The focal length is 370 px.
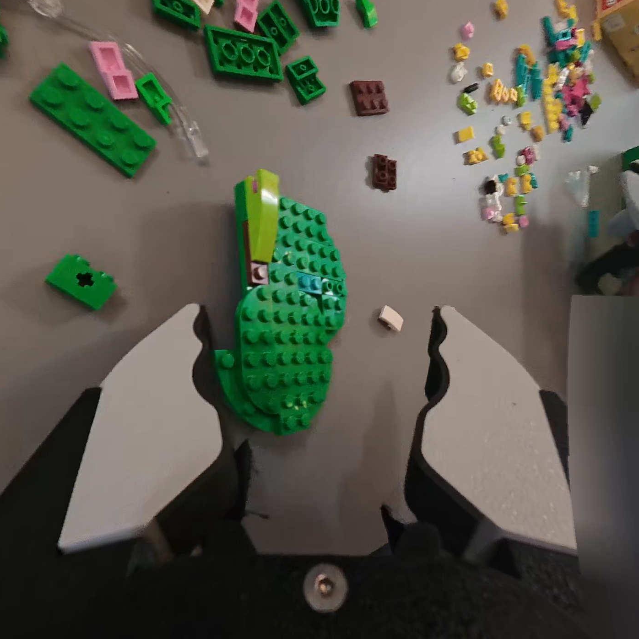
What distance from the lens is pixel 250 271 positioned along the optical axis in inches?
5.30

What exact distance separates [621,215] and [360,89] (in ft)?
1.060

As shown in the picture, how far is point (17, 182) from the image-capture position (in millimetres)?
111

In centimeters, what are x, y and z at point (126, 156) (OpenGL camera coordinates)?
(-6.4, 5.4, -12.5)

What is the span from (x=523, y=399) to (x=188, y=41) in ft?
0.551

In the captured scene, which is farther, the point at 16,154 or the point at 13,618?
the point at 16,154

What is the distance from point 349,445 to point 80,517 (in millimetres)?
148

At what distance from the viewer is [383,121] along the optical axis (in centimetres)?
21.5

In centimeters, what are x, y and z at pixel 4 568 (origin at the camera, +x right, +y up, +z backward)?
(-4.7, -3.7, -5.4)

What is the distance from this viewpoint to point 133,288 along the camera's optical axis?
0.130 meters

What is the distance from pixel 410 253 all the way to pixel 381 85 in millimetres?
93

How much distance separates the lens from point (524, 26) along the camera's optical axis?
33.8 cm

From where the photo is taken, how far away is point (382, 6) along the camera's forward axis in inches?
8.48

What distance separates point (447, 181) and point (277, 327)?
183 mm

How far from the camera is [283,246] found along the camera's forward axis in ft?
0.491

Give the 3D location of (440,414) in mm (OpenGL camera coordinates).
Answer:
(27, -21, -80)

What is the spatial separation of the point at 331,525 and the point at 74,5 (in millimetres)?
230

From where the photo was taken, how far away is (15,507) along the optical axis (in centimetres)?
6.2

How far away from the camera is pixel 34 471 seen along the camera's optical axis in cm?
6.8
